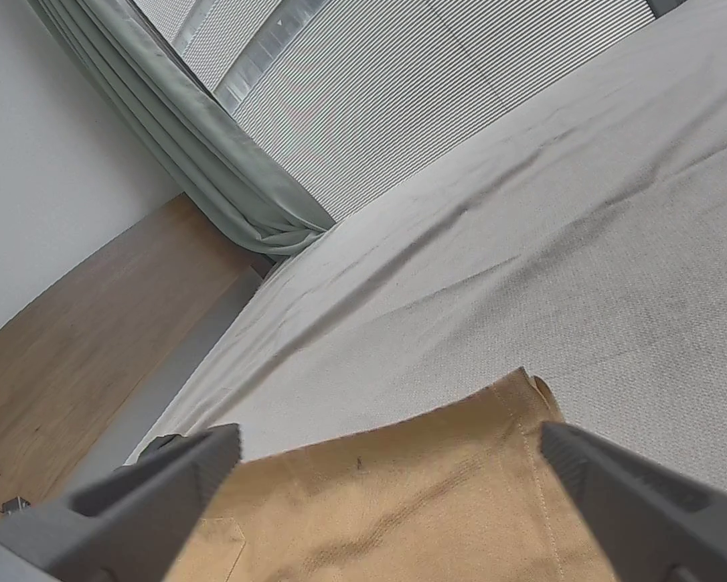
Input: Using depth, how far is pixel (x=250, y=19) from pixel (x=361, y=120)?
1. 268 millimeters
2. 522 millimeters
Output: 2
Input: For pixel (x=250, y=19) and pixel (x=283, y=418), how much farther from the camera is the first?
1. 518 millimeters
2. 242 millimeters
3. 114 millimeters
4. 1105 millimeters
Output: 1
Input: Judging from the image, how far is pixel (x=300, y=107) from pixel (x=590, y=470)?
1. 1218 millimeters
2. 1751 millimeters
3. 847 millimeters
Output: 1
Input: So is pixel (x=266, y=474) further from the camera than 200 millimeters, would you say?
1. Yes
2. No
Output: 1
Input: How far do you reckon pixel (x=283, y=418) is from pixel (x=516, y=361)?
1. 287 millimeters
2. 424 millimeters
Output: 1
